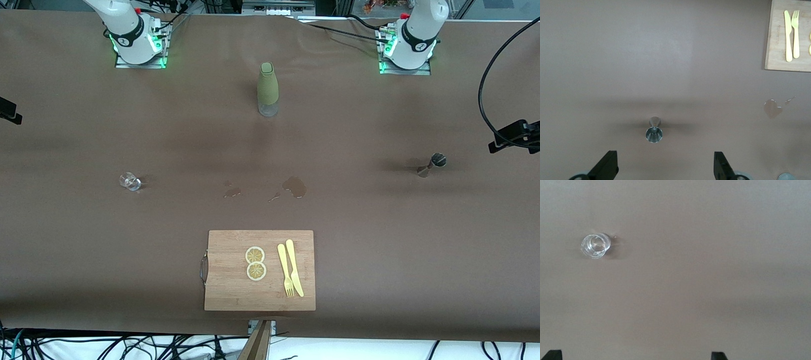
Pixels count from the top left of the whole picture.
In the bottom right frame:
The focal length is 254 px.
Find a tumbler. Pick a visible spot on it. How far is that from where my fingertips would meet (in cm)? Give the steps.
Where the fingertips would meet: pixel (639, 357), depth ≈ 16.4 cm
Tumbler: pixel (596, 246), depth ≈ 55.4 cm
Forward = object depth - fingertip depth = 55.4 - 16.4 = 39.0 cm
Right of the fingertips ≈ -11.9 cm
Down from the fingertips ≈ -10.1 cm
Distance = sqrt(forward^2 + right^2 + down^2) = sqrt(39.0^2 + (-11.9)^2 + (-10.1)^2) = 42.0 cm
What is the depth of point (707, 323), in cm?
58.8
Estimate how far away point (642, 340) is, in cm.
60.3
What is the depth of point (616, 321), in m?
0.594
